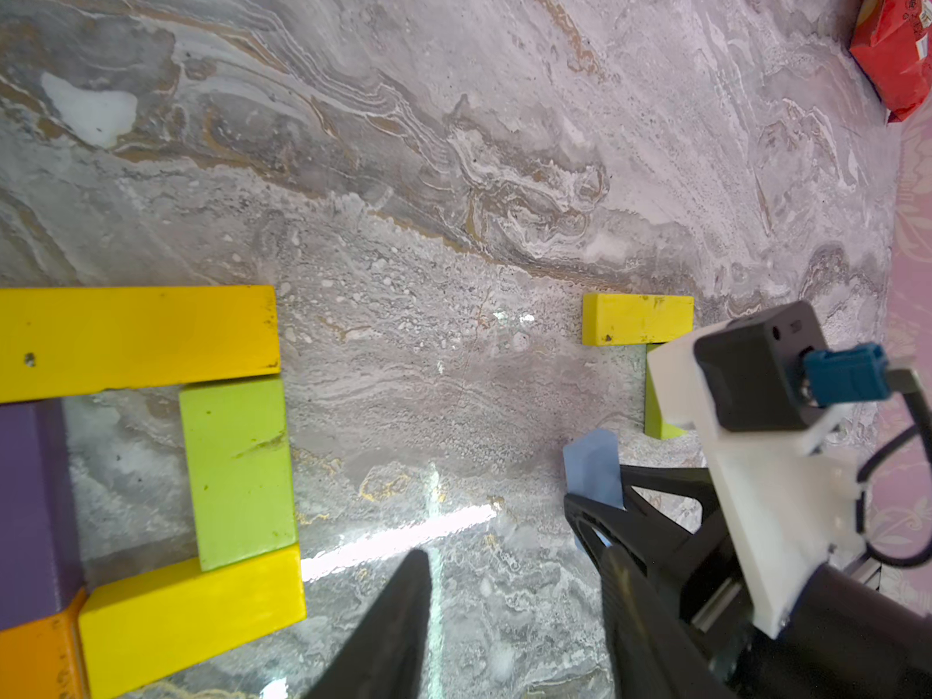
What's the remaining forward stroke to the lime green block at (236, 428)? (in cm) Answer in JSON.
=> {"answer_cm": 5}
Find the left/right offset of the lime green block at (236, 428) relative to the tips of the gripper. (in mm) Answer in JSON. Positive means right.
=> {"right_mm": -98}
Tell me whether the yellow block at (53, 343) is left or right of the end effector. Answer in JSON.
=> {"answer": "left"}
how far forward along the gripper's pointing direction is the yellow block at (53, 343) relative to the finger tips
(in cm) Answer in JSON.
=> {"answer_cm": 4}
